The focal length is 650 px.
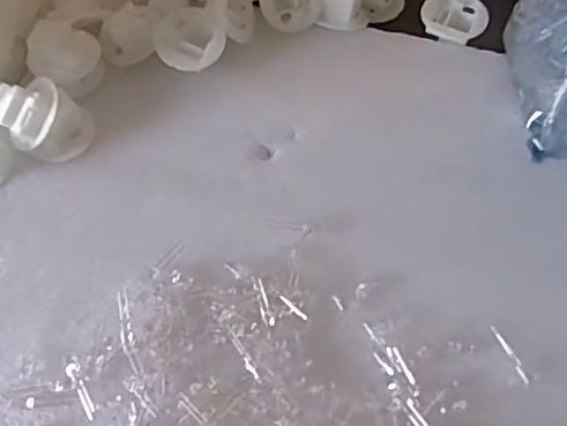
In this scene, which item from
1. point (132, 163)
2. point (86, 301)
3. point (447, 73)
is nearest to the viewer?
point (86, 301)

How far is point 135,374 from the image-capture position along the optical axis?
23.2cm

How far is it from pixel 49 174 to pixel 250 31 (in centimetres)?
12.5

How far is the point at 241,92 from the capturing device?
0.31m

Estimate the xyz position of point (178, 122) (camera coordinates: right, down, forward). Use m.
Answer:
(-0.049, -0.042, 0.301)

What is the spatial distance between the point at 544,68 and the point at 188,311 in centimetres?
18.1

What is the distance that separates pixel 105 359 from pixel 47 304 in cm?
3.6

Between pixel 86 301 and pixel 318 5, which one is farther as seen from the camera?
pixel 318 5

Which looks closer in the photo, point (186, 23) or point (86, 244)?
point (86, 244)

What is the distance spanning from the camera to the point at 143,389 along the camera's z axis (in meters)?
0.23

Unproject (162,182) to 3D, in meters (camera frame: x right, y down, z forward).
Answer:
(-0.053, -0.013, 0.284)

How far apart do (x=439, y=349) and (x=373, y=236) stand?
0.05m

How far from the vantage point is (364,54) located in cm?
33.2

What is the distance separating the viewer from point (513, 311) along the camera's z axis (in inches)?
10.30

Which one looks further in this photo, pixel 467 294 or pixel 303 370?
pixel 467 294

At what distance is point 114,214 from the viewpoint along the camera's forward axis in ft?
0.90

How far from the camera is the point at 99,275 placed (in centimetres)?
25.8

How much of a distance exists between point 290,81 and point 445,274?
0.12 m

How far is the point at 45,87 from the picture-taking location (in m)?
0.28

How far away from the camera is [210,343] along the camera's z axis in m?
0.24

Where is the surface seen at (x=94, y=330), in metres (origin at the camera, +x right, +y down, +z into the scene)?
(-0.072, 0.045, 0.244)

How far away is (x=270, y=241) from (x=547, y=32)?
0.15 metres

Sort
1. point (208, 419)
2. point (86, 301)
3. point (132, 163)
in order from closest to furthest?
point (208, 419) < point (86, 301) < point (132, 163)
